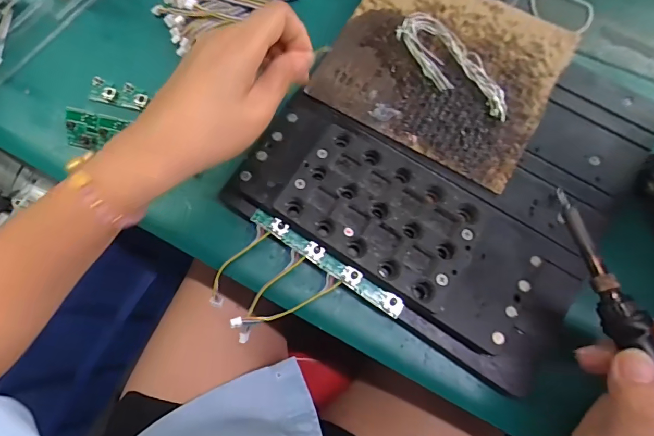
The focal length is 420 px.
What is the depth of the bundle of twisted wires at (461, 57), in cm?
31.5
